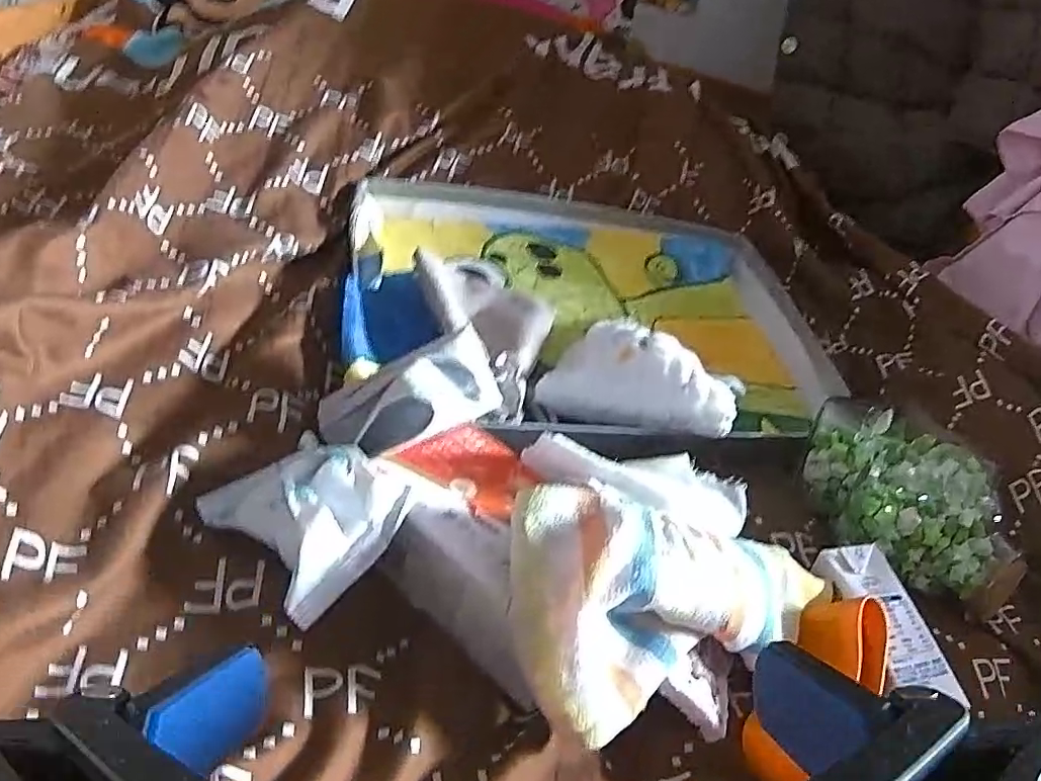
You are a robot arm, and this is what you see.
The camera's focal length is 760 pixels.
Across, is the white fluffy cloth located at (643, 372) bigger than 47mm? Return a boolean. true
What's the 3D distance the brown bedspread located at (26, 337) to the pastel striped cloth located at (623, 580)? 282mm
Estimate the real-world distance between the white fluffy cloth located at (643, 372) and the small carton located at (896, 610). 207mm
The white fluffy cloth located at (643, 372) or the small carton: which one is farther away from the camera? the white fluffy cloth
